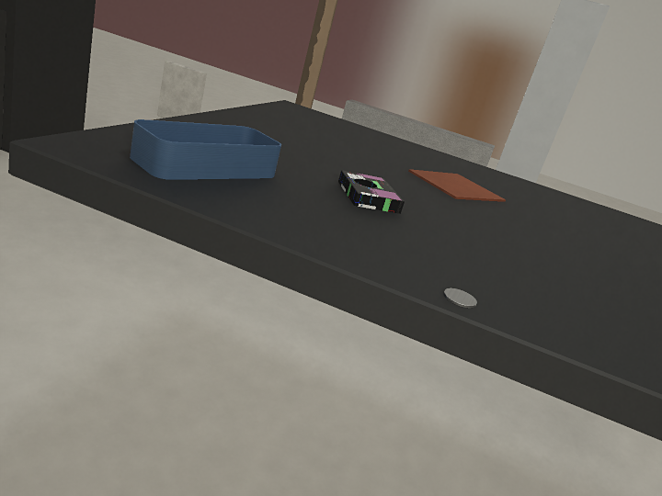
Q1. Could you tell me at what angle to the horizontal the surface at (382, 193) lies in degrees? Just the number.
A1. 1

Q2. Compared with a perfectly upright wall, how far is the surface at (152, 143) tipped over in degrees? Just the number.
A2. 0

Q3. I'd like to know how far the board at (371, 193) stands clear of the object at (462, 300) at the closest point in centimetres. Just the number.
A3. 14.9

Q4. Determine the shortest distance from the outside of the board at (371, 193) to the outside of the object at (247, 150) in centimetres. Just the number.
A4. 7.0

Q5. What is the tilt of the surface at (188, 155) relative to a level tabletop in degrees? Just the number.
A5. 90

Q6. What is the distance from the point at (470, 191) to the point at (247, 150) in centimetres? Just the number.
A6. 30.5

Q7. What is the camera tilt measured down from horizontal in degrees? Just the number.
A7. 22

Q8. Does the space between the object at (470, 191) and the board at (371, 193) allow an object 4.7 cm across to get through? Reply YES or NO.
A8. YES.

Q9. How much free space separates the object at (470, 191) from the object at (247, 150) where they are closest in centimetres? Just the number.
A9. 21.7

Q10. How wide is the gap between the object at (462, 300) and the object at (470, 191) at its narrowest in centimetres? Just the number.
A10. 25.9

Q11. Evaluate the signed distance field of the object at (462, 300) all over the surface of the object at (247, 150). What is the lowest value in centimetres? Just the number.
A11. 21.6

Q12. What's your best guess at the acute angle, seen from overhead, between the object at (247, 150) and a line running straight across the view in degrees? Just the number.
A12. 43

